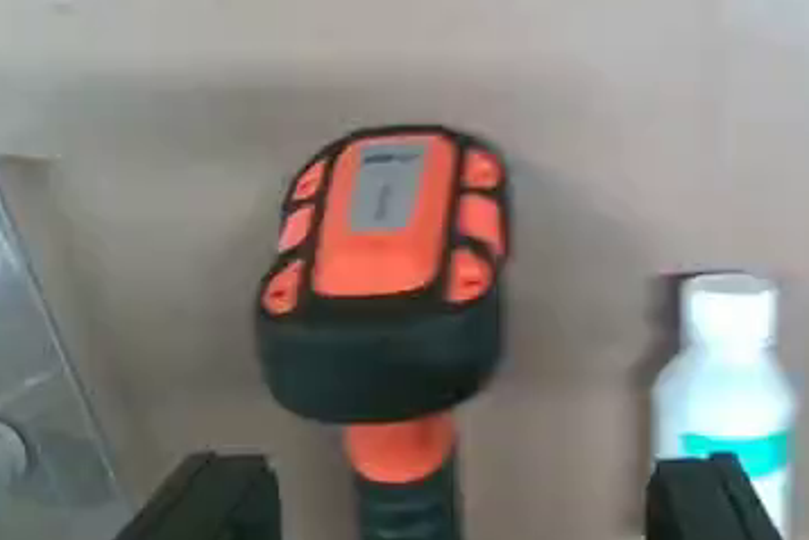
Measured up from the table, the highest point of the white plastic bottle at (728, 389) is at 41 millimeters.
